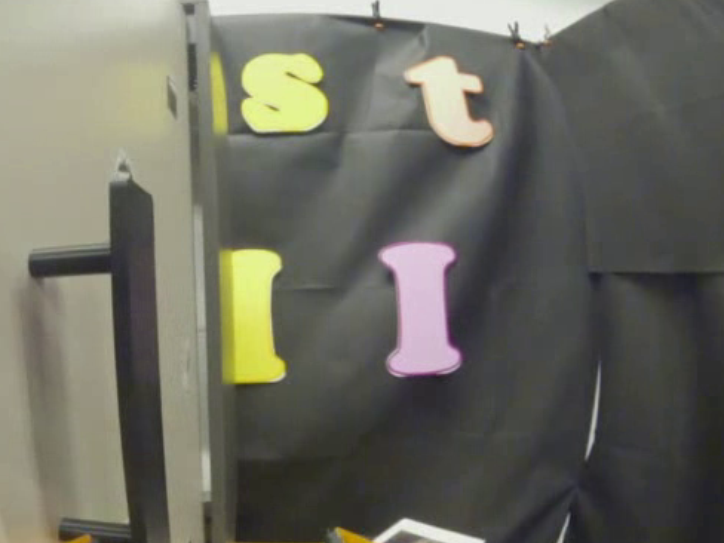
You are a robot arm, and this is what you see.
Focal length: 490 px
Please determine how far apart the door at [36, 260] and pixel [537, 430] are.

29.5 inches

need distance pixel [521, 71] to pixel [594, 340]

20.1 inches

Straight-line distance, pixel [579, 462] to pixel [536, 196]?

19.2 inches

Pixel [445, 290] from pixel [474, 453], distance?

11.1 inches

